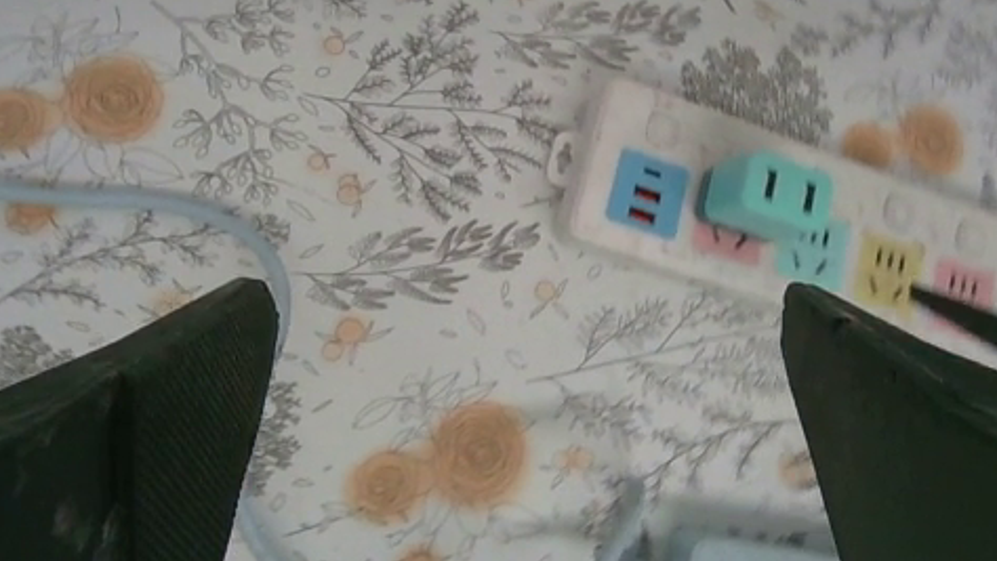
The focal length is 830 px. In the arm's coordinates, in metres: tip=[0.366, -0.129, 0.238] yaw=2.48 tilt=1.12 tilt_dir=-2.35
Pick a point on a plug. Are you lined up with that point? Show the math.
Plug: pixel (772, 202)
Going straight down, the gripper lands at: (417, 351)
Error right in the picture ≈ 0.135 m
Error up in the picture ≈ 0.057 m
Picture right, in the arm's axes = (cos(yaw), sin(yaw)) = (cos(2.48), sin(2.48)) = (-0.789, 0.614)
Picture up, in the arm's axes = (-sin(yaw), cos(yaw)) = (-0.614, -0.789)
Move = error right × picture right + error up × picture up = 0.135 × (-0.789, 0.614) + 0.057 × (-0.614, -0.789) = (-0.142, 0.038) m
Target = tip + move = (0.366, -0.129) + (-0.142, 0.038) = (0.224, -0.091) m
Distance to move = √((-0.142)² + 0.038²) = 0.147 m
Lined up (within 0.02 m)? 0.147 ≥ 0.02, so no
